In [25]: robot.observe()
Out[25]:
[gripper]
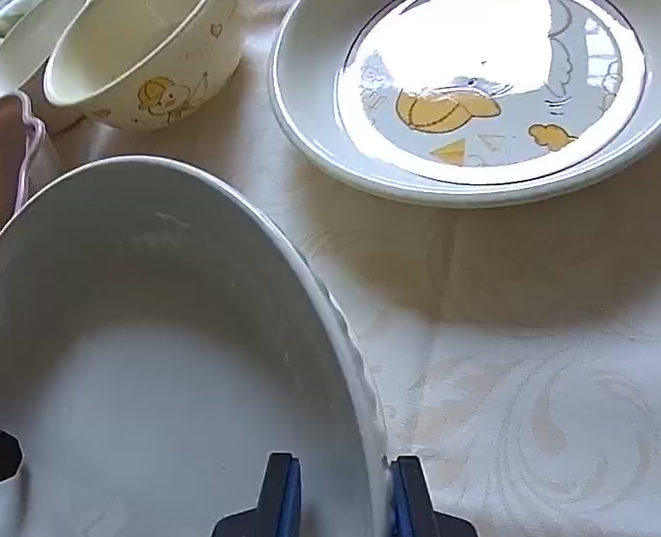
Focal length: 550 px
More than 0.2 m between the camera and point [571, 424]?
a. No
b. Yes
a.
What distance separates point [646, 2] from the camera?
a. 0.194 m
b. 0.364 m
a.
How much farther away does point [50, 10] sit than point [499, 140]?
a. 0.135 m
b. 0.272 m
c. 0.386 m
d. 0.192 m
a.
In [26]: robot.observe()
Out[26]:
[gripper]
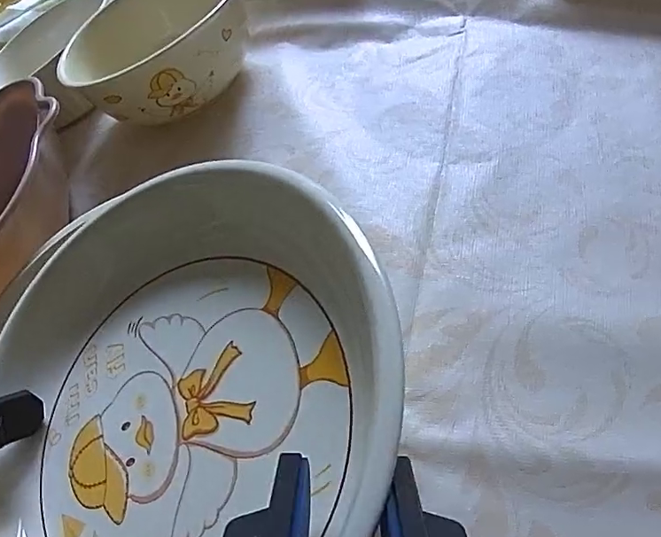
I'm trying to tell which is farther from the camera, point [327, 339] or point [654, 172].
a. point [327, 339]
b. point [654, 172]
b.
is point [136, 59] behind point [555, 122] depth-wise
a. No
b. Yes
b.
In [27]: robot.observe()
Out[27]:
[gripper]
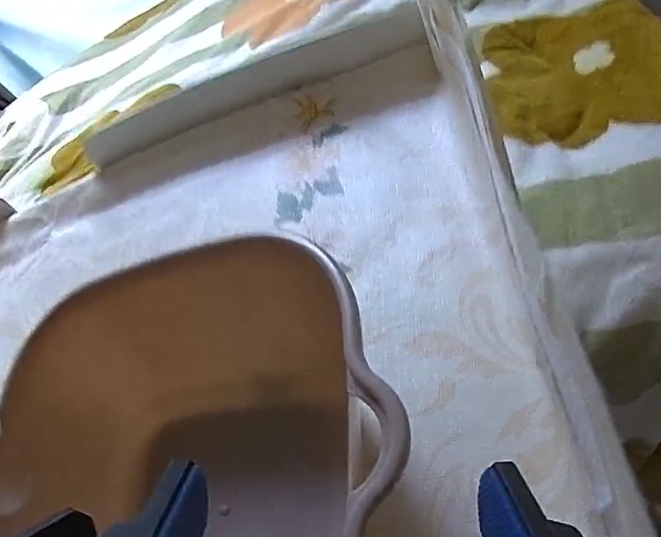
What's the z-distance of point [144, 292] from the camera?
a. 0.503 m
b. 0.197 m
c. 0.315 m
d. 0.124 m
b.
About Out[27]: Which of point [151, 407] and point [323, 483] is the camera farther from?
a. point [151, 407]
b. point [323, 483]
a.
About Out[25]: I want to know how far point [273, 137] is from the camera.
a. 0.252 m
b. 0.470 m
a.
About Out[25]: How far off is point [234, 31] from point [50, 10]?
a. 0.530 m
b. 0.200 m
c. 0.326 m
b.
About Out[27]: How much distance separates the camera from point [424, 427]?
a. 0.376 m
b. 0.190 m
b.
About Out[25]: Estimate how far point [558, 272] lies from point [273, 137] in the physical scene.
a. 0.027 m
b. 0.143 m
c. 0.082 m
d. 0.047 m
b.
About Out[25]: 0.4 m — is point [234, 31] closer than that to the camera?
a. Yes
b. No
a.
